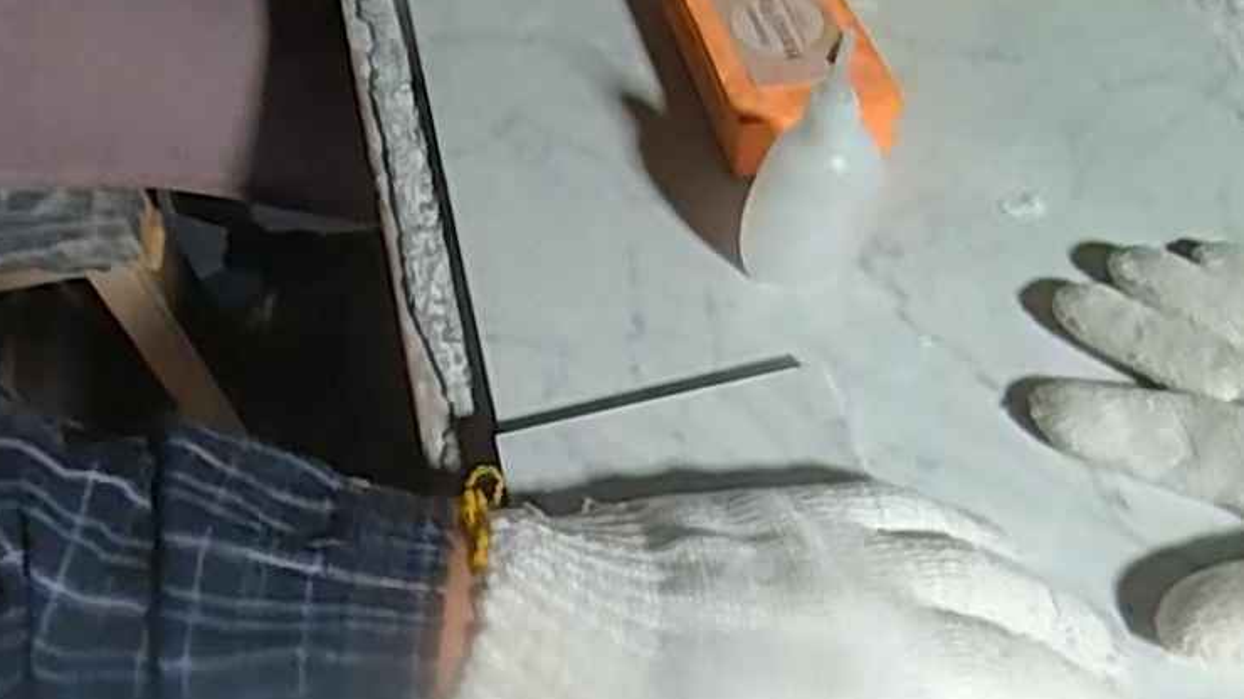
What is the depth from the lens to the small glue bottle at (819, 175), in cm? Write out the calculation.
Opposite edges: (854, 40), (742, 267)
Actual span parallel to the image plane ≈ 7.9 cm
Apparent span = √((854 − 742)² + (267 − 40)²) = 253 px
Focal length ≈ 1190 px
Distance = focal length × actual span ÷ apparent span = 1190 × 7.9 ÷ 253 = 37.2 cm
